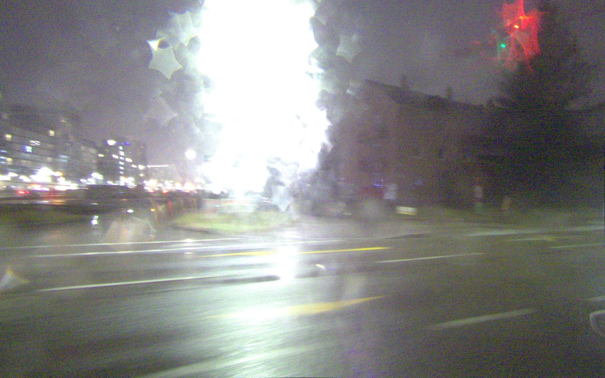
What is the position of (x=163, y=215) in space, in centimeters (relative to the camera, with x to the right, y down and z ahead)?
(-945, 158, 2074)

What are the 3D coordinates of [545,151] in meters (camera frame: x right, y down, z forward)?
(19.70, -3.11, 25.36)

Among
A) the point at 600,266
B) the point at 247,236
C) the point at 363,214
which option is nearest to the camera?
the point at 600,266

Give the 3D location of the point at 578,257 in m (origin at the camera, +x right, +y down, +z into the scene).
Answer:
(6.64, 1.54, 7.53)

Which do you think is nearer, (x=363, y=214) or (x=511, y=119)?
(x=363, y=214)

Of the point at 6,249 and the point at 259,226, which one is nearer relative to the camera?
the point at 6,249

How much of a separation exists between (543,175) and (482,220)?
508 inches

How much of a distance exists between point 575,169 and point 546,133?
3.89m

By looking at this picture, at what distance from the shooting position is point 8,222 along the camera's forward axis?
44.8 feet

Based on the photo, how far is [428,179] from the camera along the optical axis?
30898 millimetres

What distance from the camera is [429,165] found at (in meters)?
30.9

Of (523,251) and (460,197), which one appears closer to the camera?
(523,251)

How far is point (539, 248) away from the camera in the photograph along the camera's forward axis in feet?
28.3

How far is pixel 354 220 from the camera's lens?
1664 centimetres

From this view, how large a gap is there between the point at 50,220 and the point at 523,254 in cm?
1996

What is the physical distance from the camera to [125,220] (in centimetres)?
1640

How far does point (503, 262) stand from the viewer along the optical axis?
6835 mm

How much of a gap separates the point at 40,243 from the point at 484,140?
112ft

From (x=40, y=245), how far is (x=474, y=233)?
46.8ft

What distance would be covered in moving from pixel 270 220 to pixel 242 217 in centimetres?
129

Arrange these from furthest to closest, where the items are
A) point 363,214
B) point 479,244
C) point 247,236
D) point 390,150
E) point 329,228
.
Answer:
point 390,150 → point 363,214 → point 329,228 → point 247,236 → point 479,244

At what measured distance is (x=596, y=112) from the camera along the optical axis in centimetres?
2759

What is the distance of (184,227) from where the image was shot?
13.0 m
